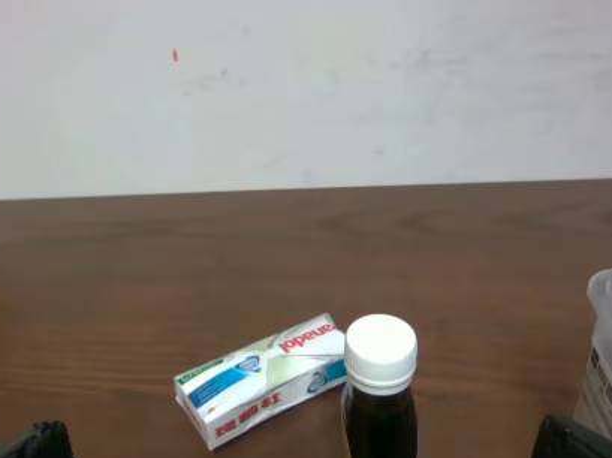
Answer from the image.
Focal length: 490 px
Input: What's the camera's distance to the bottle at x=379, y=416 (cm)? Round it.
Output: 20
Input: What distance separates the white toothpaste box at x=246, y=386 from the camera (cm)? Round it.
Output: 29
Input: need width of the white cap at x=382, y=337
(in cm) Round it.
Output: 3
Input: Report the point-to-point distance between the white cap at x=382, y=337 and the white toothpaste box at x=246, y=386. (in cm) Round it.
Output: 12
